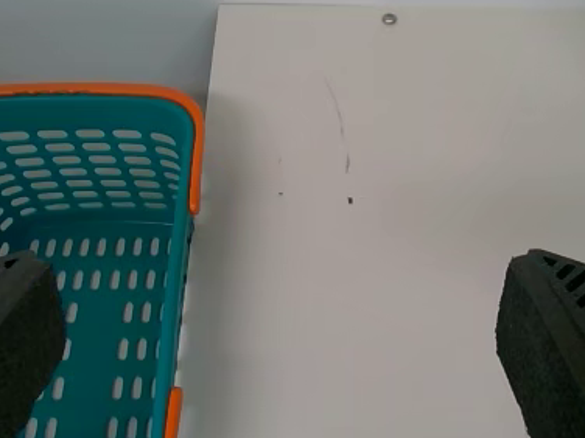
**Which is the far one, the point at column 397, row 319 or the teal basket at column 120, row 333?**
the teal basket at column 120, row 333

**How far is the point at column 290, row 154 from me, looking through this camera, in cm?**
51.7 centimeters

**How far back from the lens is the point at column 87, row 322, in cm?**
59.4 centimeters

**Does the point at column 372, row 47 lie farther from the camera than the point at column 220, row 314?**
yes

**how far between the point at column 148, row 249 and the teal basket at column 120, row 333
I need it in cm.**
9.0 centimeters

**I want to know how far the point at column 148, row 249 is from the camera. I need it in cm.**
62.7 centimeters

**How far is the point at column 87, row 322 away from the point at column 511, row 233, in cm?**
39.9 centimeters

